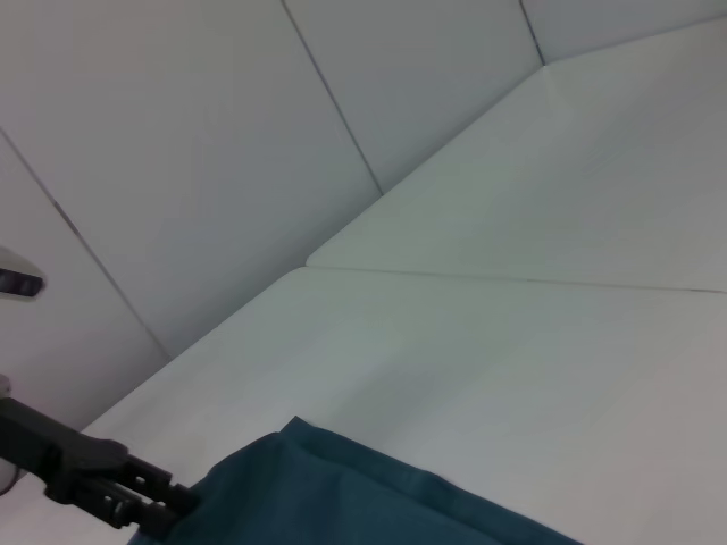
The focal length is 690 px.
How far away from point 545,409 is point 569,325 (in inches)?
3.55

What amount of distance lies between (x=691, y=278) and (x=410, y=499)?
251mm

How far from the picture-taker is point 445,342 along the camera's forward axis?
1.903 ft

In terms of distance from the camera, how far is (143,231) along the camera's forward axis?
0.883 meters

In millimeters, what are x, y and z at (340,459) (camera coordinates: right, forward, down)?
(-22, 500, 133)

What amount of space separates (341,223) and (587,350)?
1.959 feet

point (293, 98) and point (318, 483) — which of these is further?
point (293, 98)

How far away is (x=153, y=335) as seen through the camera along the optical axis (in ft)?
2.983

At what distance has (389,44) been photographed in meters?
1.027

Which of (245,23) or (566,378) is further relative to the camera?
(245,23)

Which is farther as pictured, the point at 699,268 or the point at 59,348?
the point at 59,348

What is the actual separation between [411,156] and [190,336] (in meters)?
0.433

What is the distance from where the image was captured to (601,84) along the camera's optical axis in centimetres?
95.8

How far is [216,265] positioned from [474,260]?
1.320 feet

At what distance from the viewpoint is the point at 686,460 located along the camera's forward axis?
363 millimetres

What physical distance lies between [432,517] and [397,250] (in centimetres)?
43.5

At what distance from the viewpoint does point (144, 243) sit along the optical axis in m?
0.886

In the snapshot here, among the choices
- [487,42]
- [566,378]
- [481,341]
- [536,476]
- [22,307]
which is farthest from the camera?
[487,42]

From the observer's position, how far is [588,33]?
1.092m

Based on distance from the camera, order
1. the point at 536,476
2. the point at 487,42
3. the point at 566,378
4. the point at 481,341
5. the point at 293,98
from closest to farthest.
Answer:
the point at 536,476 → the point at 566,378 → the point at 481,341 → the point at 293,98 → the point at 487,42

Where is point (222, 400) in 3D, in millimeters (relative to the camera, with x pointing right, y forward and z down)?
(-149, 696, 126)

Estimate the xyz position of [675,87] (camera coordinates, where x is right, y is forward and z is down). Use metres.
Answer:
(0.358, 0.815, -0.220)

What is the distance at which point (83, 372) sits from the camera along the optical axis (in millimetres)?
867
